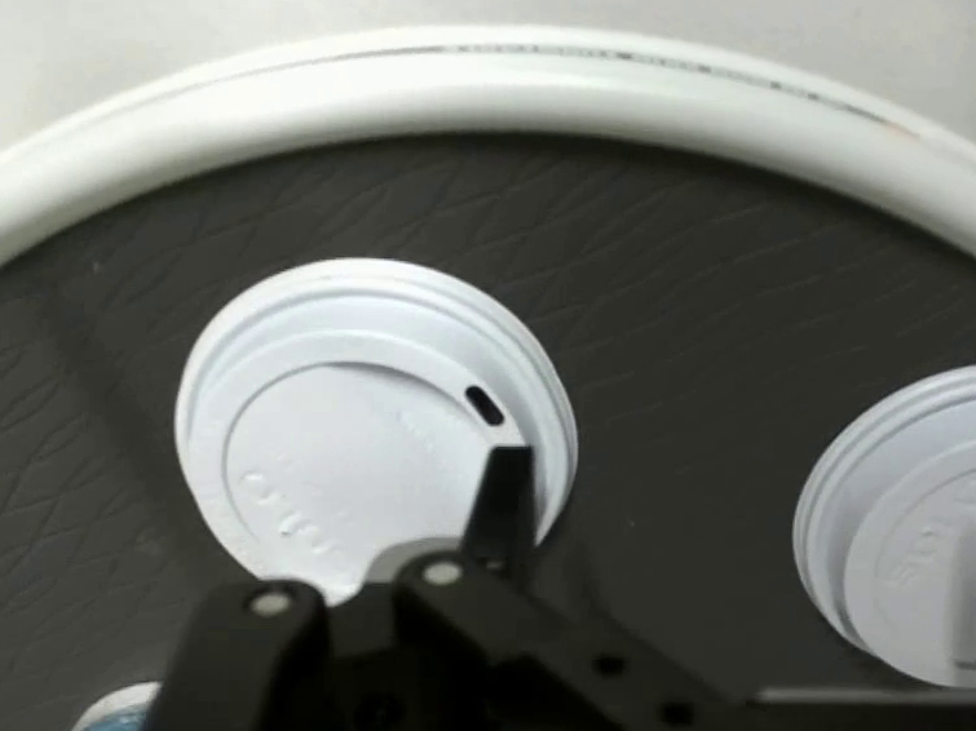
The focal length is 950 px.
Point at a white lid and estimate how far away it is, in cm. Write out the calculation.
Pixel: (369, 372)
Edges: (186, 476), (549, 361)
Span in the image = √((549 - 186)² + (476 - 361)²) = 381 px
Real span ≈ 8.4 cm
Distance from the camera = focal length × real span / span in the image = 950 × 8.4 / 381 = 20.9 cm
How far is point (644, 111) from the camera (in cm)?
18.5
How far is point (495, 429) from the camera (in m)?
0.204
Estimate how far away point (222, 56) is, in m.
0.200
